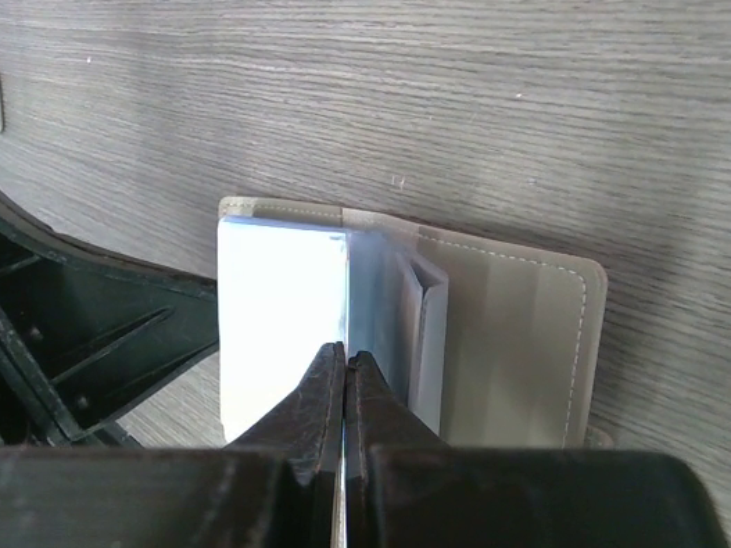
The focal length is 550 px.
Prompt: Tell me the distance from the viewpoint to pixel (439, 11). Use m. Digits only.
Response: 0.160

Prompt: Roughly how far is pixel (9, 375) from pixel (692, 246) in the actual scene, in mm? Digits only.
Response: 197

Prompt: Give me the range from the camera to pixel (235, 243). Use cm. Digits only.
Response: 19.8

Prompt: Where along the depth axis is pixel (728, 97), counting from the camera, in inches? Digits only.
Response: 4.8

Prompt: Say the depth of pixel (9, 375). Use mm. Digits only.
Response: 167

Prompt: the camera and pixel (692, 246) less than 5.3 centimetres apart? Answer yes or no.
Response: No.

